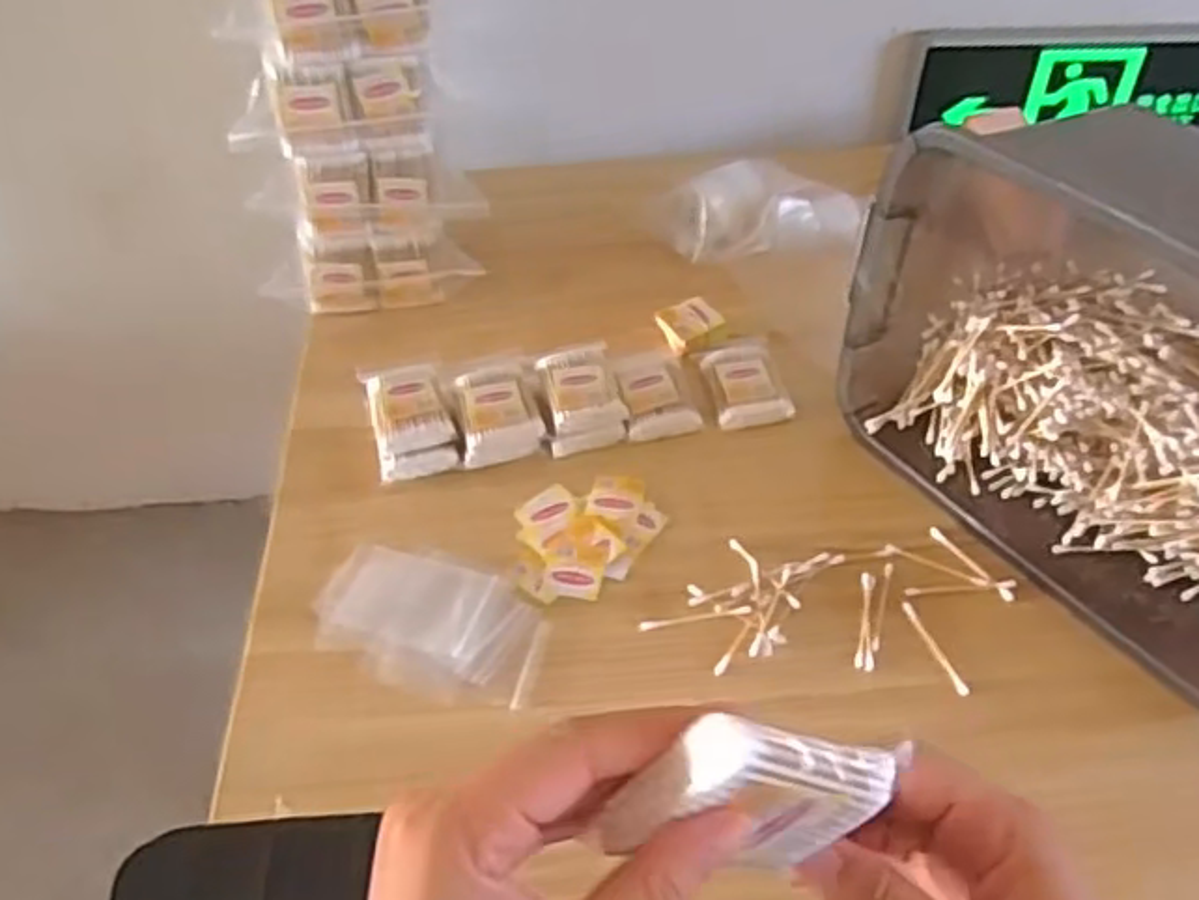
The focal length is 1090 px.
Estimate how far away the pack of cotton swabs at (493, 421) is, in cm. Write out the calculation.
Edges: (486, 363), (507, 462)
Real size ≈ 7.7 cm
Size in the image = √((507 − 486)² + (462 − 363)²) = 101 px
Depth = focal length × real size / size in the image = 1090 × 7.7 / 101 = 83.1 cm
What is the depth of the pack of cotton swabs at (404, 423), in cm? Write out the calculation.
Edges: (401, 367), (423, 477)
Real size ≈ 8.5 cm
Size in the image = √((423 − 401)² + (477 − 367)²) = 112 px
Depth = focal length × real size / size in the image = 1090 × 8.5 / 112 = 82.7 cm
